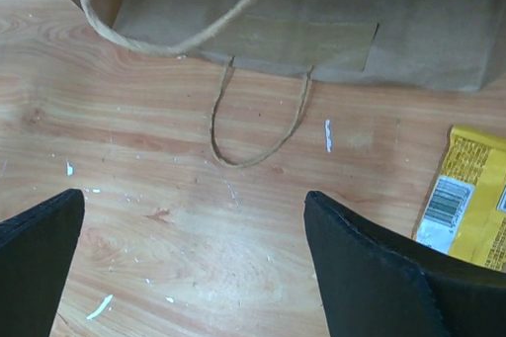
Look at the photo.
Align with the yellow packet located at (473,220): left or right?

right

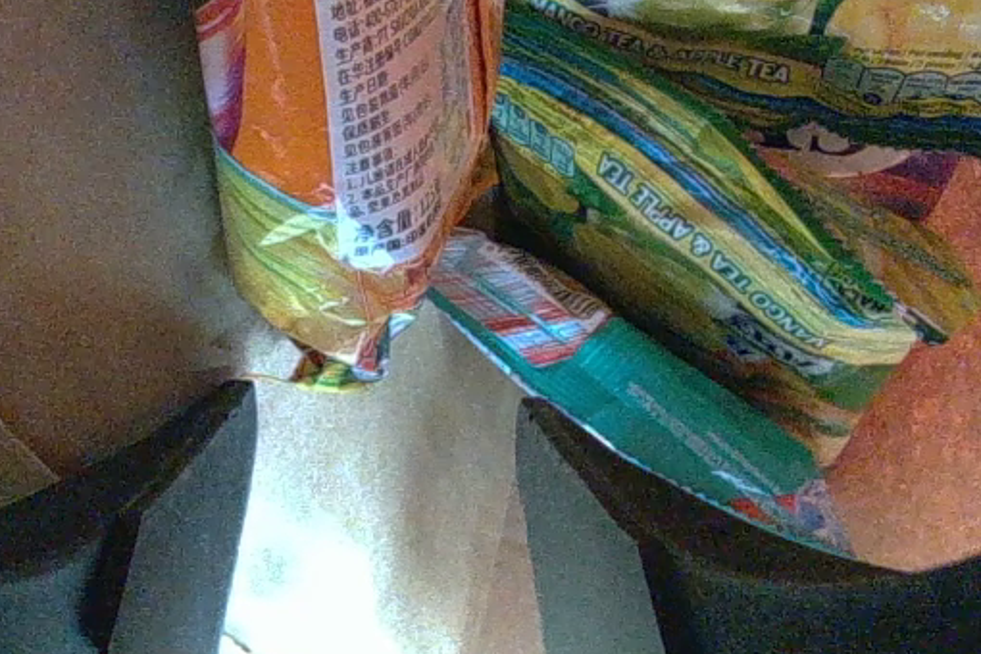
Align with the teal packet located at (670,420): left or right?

right

